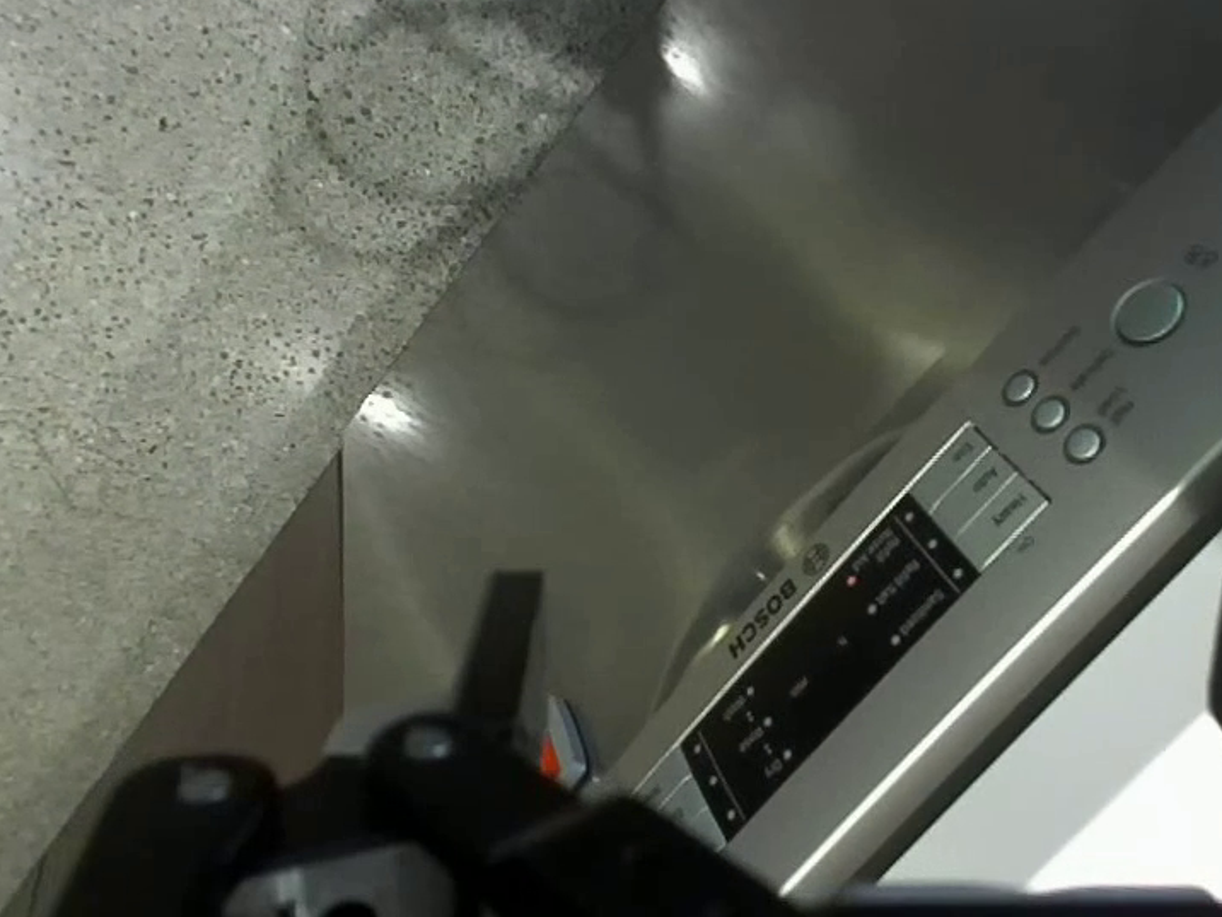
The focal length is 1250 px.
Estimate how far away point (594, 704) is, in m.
0.525
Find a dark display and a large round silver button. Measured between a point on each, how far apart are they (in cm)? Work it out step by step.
Dark display: pixel (884, 598), depth ≈ 39.8 cm
Large round silver button: pixel (1149, 308), depth ≈ 37.1 cm
Difference in the image plane ≈ 11.6 cm
Depth difference = 39.8 − 37.1 = 2.7 cm
Total distance = √(difference in the image plane² + depth difference²) = √(11.6² + 2.7²) = 11.9 cm
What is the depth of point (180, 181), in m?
1.020
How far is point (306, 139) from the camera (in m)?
1.028
